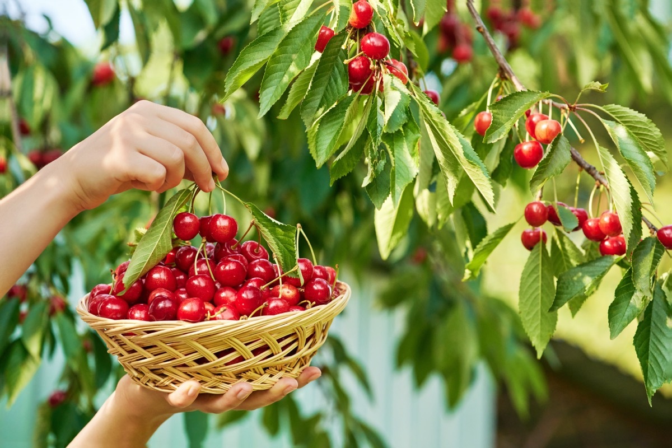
Straight-line distance, the wicker basket at (218, 346) to the leaf in basket at (155, 239): 11.4 centimetres.
The distance from the camera to the leaf in basket at (155, 239) is 94.7 centimetres.
Judging from the image, the leaf in basket at (155, 239) is about 10.5 centimetres long.
The distance between the camera and the green leaf at (453, 150) comes out to 87.1 centimetres.
Taking its longest dimension, the green leaf at (453, 150) measures about 12.4 centimetres.
